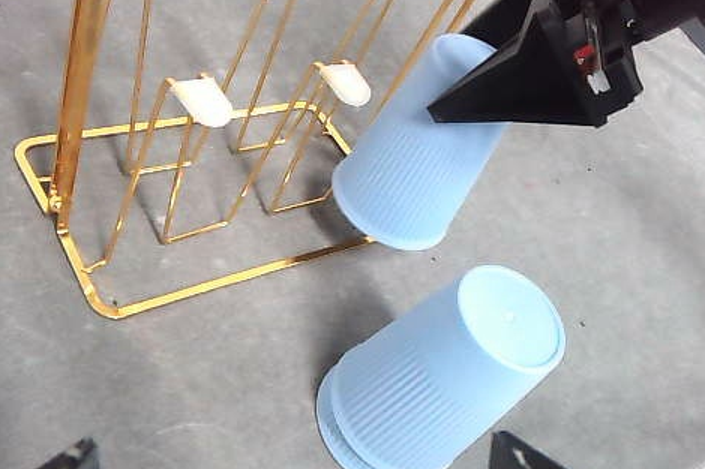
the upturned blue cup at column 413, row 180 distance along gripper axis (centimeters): 27.8
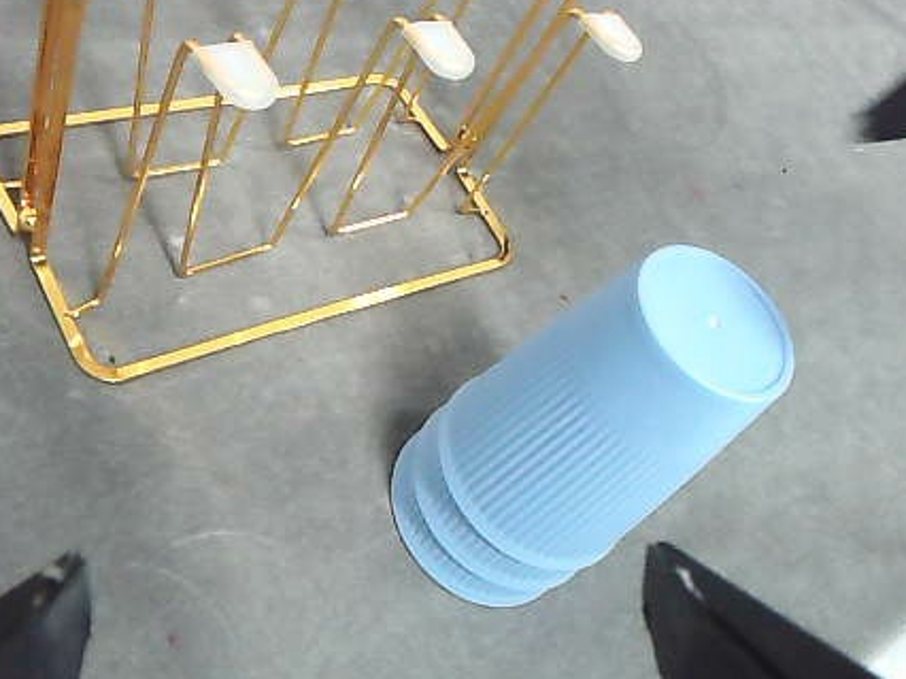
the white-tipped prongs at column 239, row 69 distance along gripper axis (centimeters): 17.7
